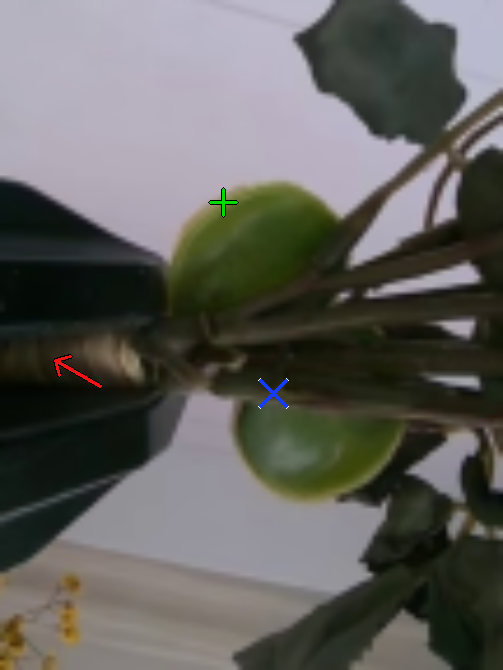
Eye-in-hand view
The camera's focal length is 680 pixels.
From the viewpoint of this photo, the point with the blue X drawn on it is three inches away.
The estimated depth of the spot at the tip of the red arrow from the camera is three inches.
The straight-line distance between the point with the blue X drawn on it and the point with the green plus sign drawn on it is one inch.
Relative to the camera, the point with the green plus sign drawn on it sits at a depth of four inches.
